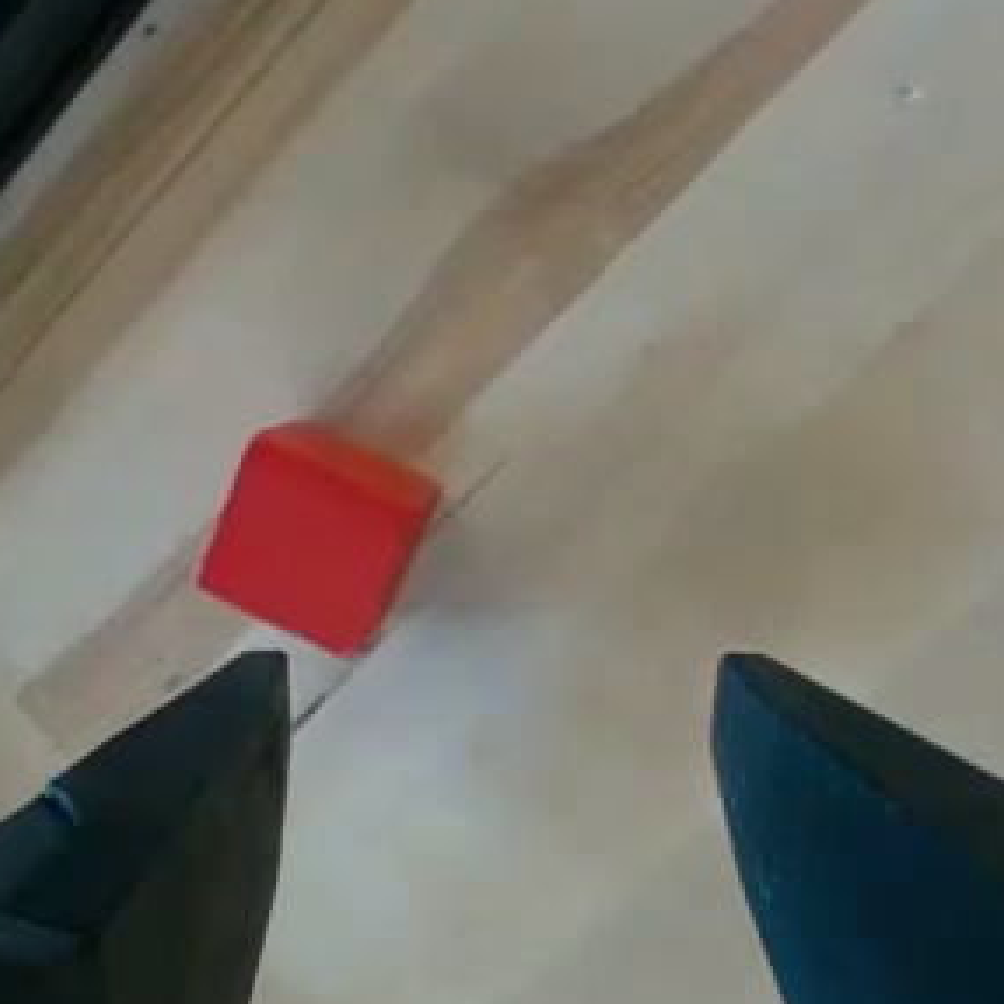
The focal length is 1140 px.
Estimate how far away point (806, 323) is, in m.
0.195
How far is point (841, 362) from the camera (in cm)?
19.5
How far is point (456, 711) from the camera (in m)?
0.219
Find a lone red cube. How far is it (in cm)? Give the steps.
Location: (316, 533)
Opposite edges: (228, 492), (404, 576)
Size in pixels = √((404 − 228)² + (576 − 492)²) = 195 px
Physical size ≈ 3.3 cm
Distance = focal length × physical size / size in pixels = 1140 × 3.3 / 195 = 19.3 cm
